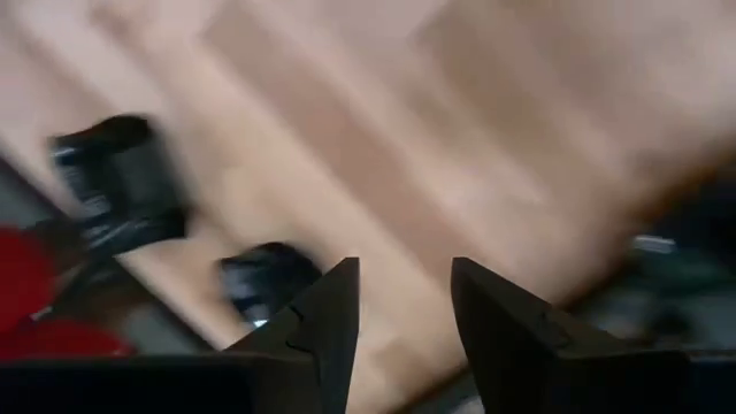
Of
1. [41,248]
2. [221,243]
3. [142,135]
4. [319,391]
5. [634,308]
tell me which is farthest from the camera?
[41,248]

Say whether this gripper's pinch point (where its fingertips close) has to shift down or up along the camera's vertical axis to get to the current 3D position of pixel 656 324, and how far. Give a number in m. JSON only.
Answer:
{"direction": "down", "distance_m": 0.055}

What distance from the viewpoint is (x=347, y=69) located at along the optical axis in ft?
0.774

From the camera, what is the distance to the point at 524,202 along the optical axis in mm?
245

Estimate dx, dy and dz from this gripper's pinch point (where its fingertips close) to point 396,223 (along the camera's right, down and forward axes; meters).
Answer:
(0.003, -0.007, 0.153)

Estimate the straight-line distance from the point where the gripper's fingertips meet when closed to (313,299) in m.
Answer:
0.040

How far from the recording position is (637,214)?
23.7 centimetres

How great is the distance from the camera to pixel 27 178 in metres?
0.297

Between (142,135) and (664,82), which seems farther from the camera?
(142,135)

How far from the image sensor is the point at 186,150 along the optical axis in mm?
269

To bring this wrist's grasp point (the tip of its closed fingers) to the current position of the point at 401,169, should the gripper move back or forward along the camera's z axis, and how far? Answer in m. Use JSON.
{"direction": "forward", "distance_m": 0.141}

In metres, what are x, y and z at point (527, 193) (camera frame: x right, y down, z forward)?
(0.098, -0.009, 0.243)

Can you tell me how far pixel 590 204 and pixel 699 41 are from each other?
0.104 metres

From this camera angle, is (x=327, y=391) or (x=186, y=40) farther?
(x=186, y=40)

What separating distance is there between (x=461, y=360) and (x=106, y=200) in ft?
0.929

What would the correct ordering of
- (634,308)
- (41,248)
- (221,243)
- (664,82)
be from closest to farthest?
1. (664,82)
2. (634,308)
3. (221,243)
4. (41,248)

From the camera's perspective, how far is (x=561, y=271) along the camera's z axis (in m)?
0.255

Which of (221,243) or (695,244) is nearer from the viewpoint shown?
(695,244)

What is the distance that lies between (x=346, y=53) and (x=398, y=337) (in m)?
0.208

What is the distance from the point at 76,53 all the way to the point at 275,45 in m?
0.148

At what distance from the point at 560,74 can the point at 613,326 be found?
165 mm

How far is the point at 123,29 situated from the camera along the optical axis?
0.250 metres

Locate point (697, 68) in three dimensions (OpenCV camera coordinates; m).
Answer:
(0.181, -0.079, 0.209)

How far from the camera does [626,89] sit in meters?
0.217

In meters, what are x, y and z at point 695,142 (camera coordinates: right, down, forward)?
(0.189, -0.039, 0.220)

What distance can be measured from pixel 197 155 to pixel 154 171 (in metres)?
0.032

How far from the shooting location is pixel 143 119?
0.871 ft
